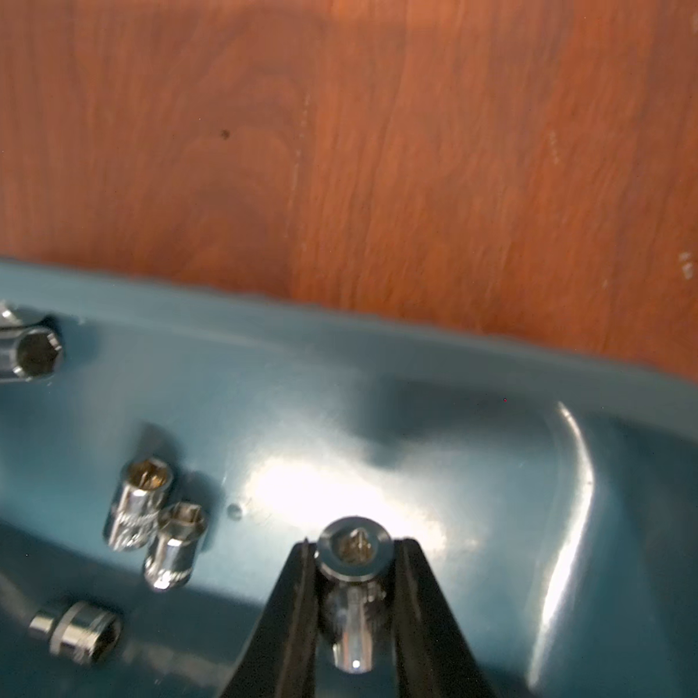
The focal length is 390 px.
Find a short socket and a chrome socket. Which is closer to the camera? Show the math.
Short socket: at (134, 527), depth ≈ 16.7 cm
Chrome socket: at (355, 554), depth ≈ 8.3 cm
Depths: 8.3 < 16.7
Closer to the camera: chrome socket
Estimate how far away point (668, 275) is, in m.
0.127
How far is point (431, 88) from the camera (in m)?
0.131
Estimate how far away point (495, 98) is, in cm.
12.8
